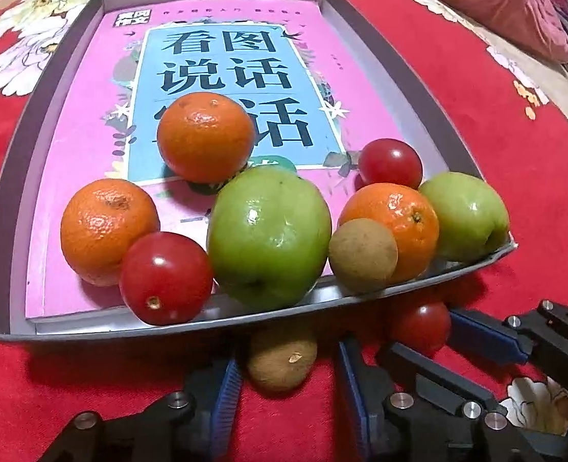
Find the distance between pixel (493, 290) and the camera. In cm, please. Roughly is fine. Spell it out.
fifteen centimetres

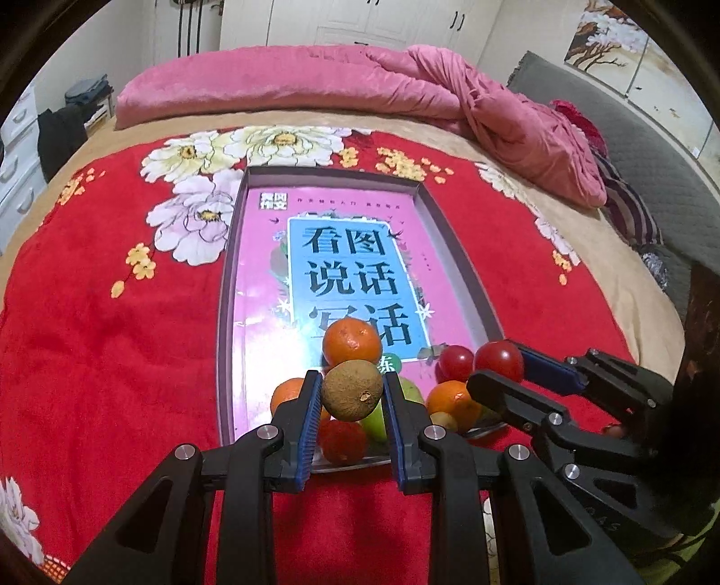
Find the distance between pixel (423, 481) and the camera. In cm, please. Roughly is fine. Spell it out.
seven centimetres

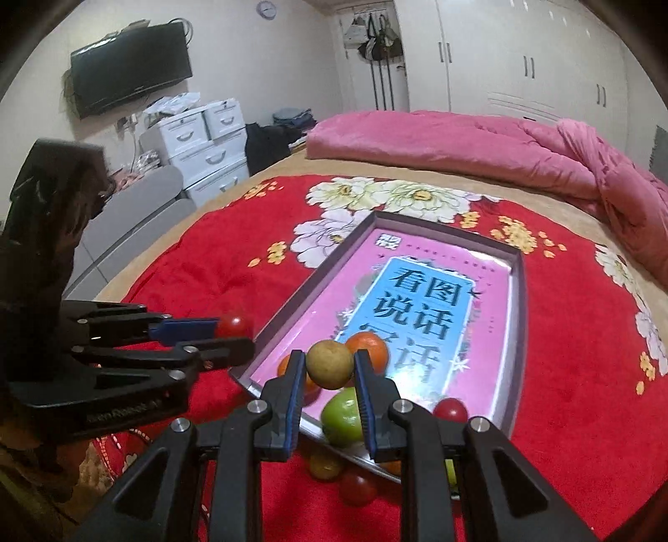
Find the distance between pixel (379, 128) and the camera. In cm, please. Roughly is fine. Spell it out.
sixty-six centimetres

